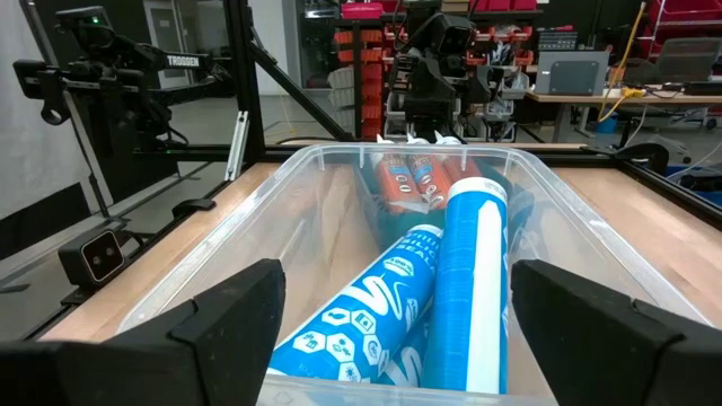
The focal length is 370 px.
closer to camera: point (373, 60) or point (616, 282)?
point (616, 282)
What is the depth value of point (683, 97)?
198.2 cm
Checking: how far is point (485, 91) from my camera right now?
53.4 cm
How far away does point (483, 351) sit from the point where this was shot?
17.5 cm
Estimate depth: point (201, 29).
453.0 cm
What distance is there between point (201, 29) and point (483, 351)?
530.9 cm
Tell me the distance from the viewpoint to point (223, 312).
6.9 cm
